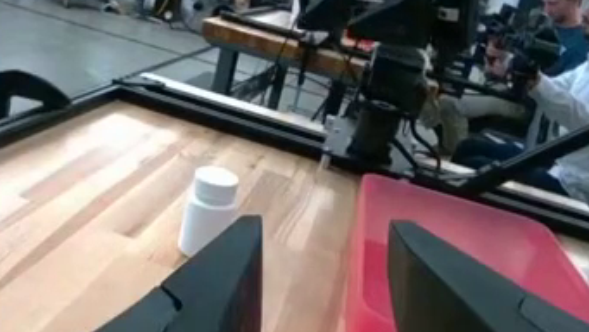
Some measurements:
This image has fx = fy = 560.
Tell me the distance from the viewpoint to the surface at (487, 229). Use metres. Close to 0.561 m.
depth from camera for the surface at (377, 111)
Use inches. That's 29.1 in.
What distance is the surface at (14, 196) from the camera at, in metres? 0.481 m or so.
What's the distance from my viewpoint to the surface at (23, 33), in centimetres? That's 431.7 cm.
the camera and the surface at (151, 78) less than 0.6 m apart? No.
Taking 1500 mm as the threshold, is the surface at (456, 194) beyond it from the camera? No.
